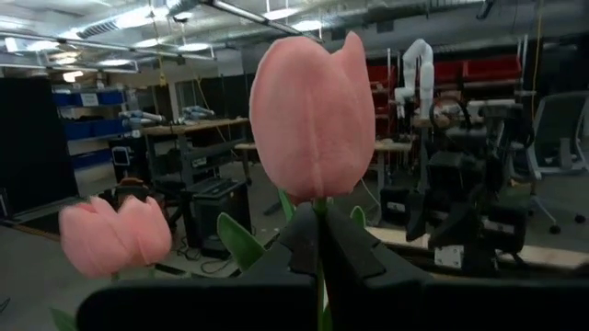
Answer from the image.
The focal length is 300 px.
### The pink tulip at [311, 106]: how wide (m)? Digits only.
0.04

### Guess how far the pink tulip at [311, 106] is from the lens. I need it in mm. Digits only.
86

